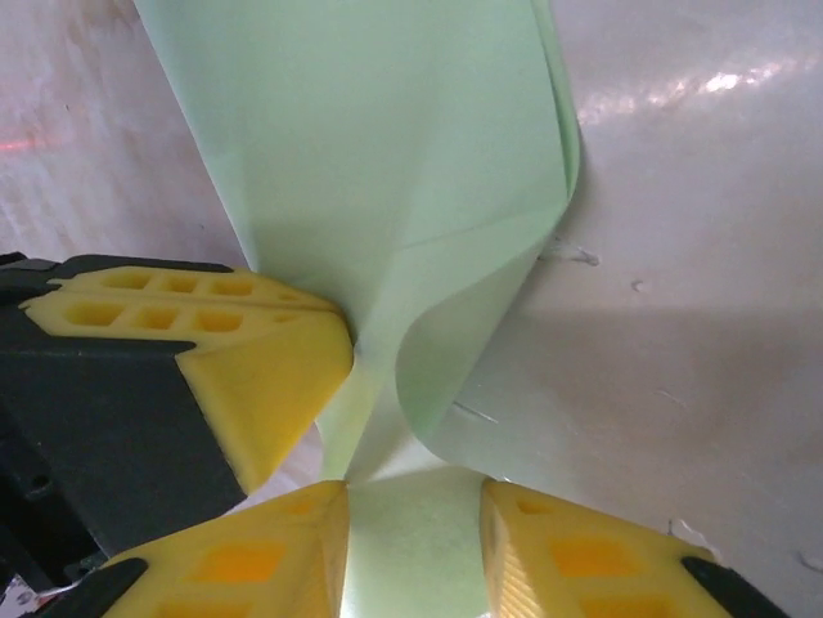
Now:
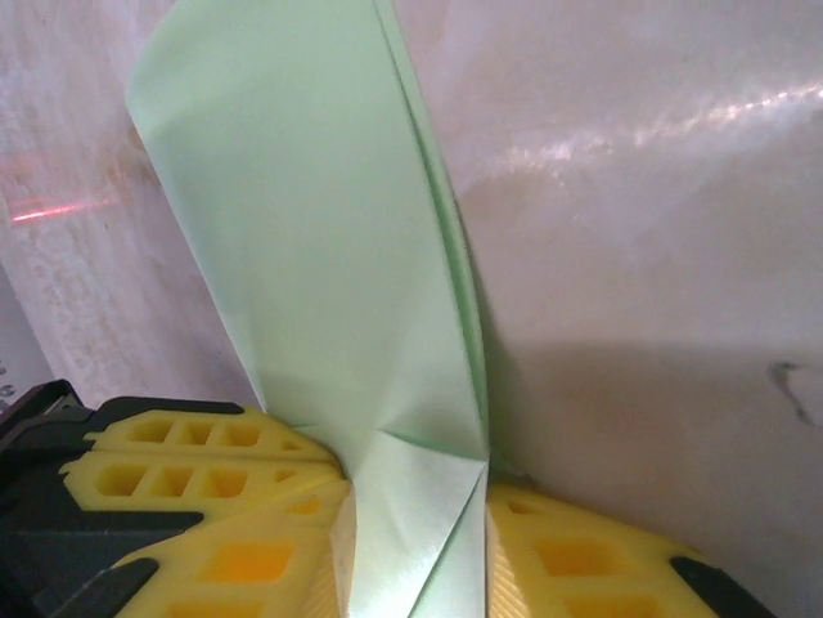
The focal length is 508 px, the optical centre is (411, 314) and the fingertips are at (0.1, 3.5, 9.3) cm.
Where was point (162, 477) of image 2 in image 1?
[144, 313]
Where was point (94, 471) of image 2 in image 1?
[61, 306]
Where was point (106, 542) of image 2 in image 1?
[80, 363]
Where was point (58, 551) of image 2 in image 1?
[21, 374]
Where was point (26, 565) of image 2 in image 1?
out of view
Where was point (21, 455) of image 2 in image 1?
out of view
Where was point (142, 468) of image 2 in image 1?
[118, 306]
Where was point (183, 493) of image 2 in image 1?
[169, 327]
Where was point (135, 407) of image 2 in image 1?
[107, 263]
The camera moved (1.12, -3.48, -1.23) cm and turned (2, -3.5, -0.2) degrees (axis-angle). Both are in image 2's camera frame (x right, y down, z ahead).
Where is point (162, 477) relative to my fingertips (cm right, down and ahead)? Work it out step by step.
In image 1: (144, 313)
Lens distortion: small
Corrected for the turn = (144, 313) rotated by (-2, 3.5, 0.2) degrees = (182, 330)
Shift in y = 330 - 477 = -147 px
Pixels from centre = 330 - 314 = 16 px
Depth = (focal length × move down - pixels from centre × move ahead) / shift = (508 × (-3.48) - 16 × (-1.23)) / (-147) = (-1767.84 - (-19.68)) / (-147) = -1748.16 / (-147) = 11.9 cm
Right of the camera = (x - centre x) × depth / focal length = (162 - 411) × 11.9 / 508 = -5.8 cm
Down from the camera = (y - centre y) × depth / focal length = (477 - 314) × 11.9 / 508 = 3.8 cm
Offset = (right, down, depth) - fingertips = (-5.8, 3.8, 11.9) - (0.1, 3.5, 9.3) = (-5.9, 0.3, 2.6) cm
Between the fingers? no
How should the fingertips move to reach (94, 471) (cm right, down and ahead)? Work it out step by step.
In image 1: (61, 306)
Lens distortion: small
Corrected for the turn = (61, 306) rotated by (-2, 3.5, 0.2) degrees = (105, 323)
Shift in y = 323 - 471 = -148 px
Pixels from centre = 323 - 314 = 9 px
Depth = (focal length × move down - pixels from centre × move ahead) / shift = (508 × (-3.48) - 9 × (-1.23)) / (-148) = (-1767.84 - (-11.07)) / (-148) = -1756.77 / (-148) = 11.9 cm
Right of the camera = (x - centre x) × depth / focal length = (94 - 411) × 11.9 / 508 = -7.4 cm
Down from the camera = (y - centre y) × depth / focal length = (471 - 314) × 11.9 / 508 = 3.7 cm
Offset = (right, down, depth) - fingertips = (-7.4, 3.7, 11.9) - (0.1, 3.5, 9.3) = (-7.5, 0.2, 2.6) cm
Between the fingers? no
